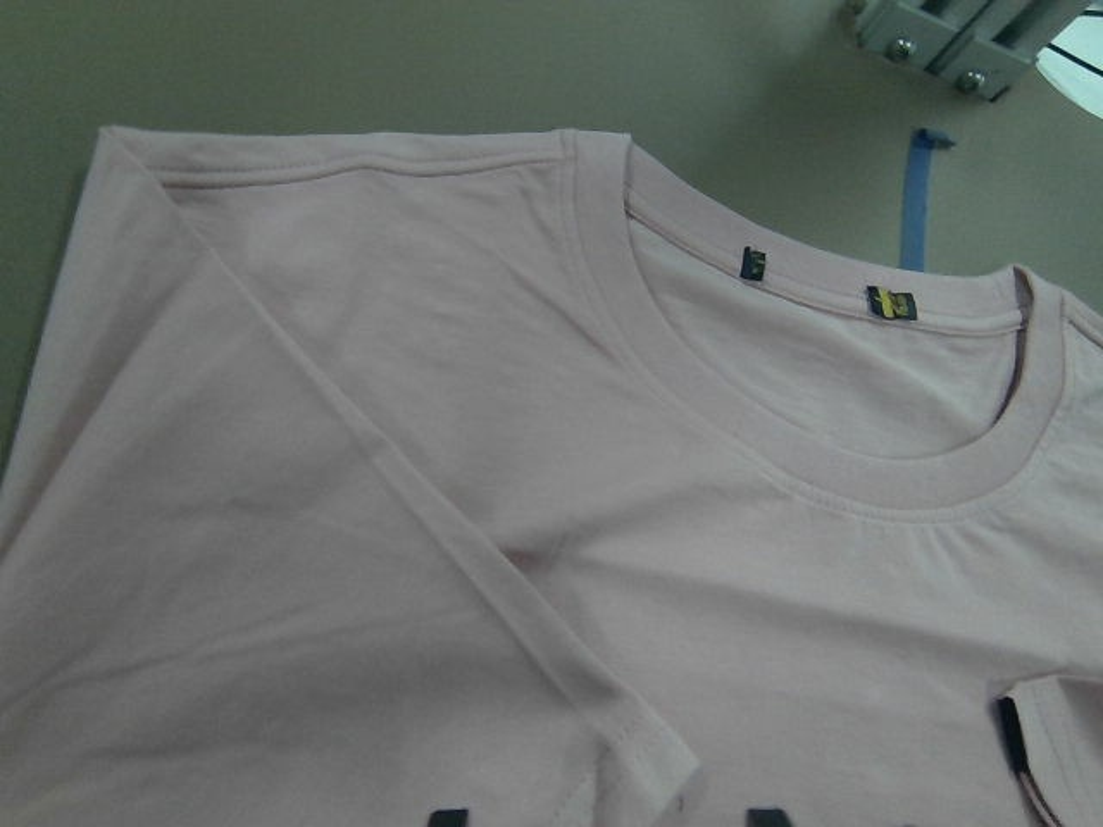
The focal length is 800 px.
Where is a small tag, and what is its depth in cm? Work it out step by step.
Position in the image: (890, 305)
Edges: (869, 301), (914, 305)
Size in the image = sqrt((914 - 869)^2 + (305 - 301)^2) = 45 px
Real size: about 1.6 cm
Depth = focal length * real size / size in the image = 800 * 1.6 / 45 = 28.4 cm
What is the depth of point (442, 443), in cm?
21.3
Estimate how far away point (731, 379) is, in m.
0.25
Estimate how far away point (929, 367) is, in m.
0.27
